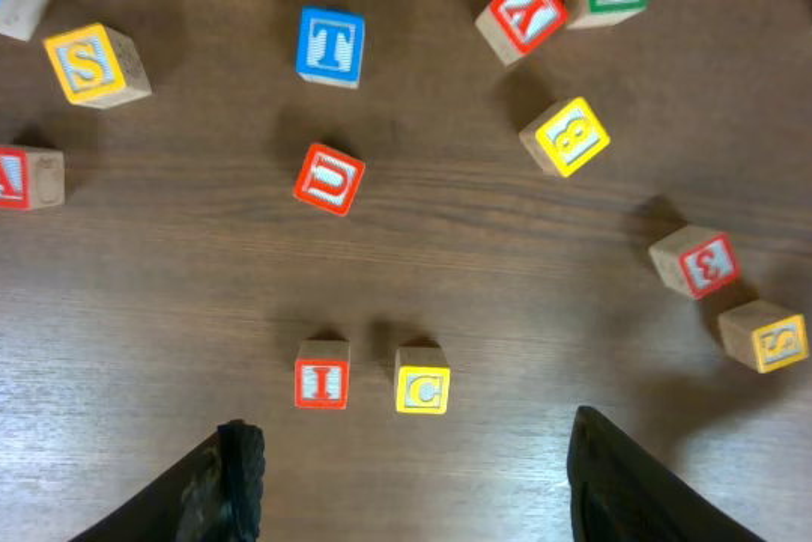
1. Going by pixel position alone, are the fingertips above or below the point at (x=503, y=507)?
In the 2D image, the fingertips are above the point at (x=503, y=507).
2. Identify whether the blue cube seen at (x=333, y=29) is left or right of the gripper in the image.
The answer is left.
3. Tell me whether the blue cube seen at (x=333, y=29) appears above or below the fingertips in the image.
The blue cube seen at (x=333, y=29) appears above the fingertips in the image.
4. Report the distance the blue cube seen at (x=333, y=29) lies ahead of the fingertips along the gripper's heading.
It's 0.195 metres.
